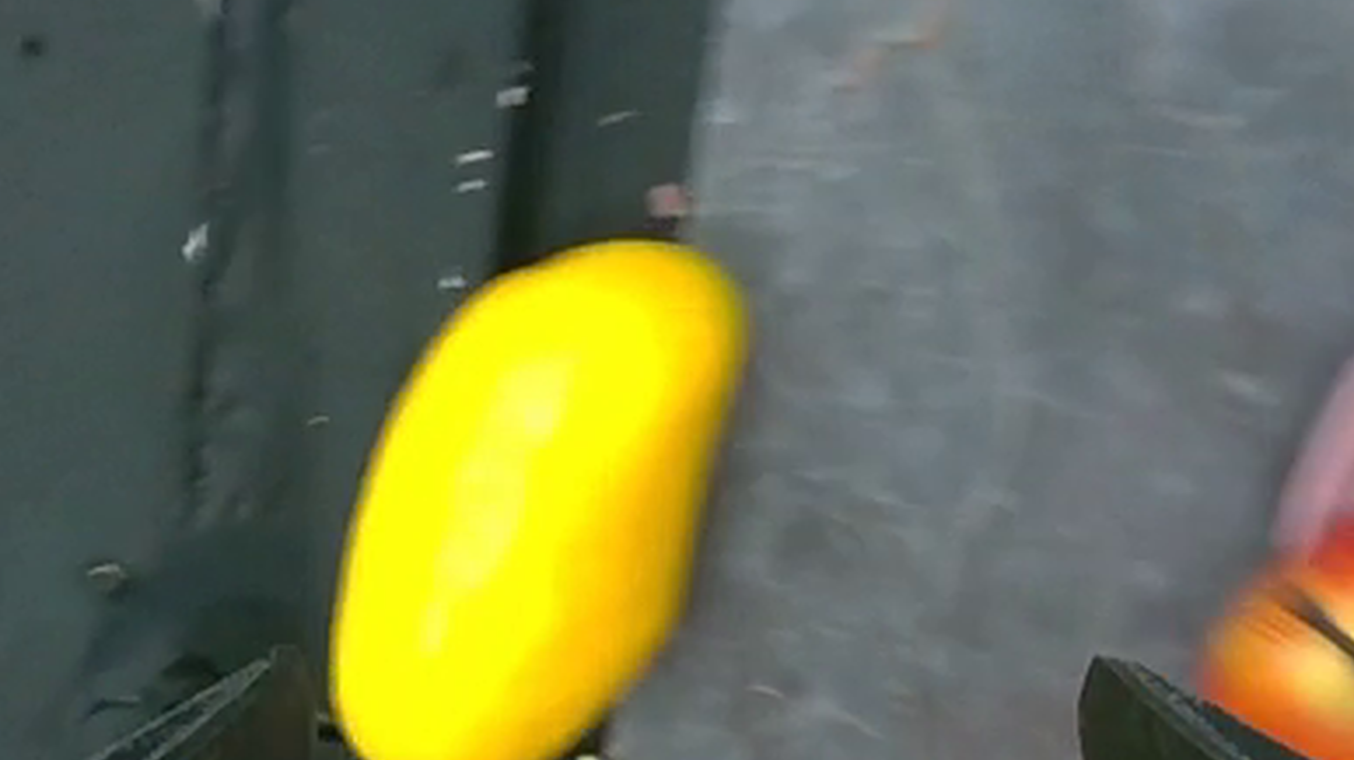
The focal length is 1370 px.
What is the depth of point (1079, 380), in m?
0.286
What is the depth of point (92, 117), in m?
0.271
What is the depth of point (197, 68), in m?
0.268
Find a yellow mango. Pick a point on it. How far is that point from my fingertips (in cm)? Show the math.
Where the fingertips would meet: pixel (696, 699), depth ≈ 14.9 cm
Yellow mango: pixel (523, 537), depth ≈ 24.7 cm
Ahead = object depth − fingertip depth = 24.7 − 14.9 = 9.8 cm
Right of the fingertips ≈ -3.3 cm
Down from the fingertips ≈ -1.5 cm
Total distance = √(ahead² + right² + down²) = √(9.8² + (-3.3)² + (-1.5)²) = 10.4 cm
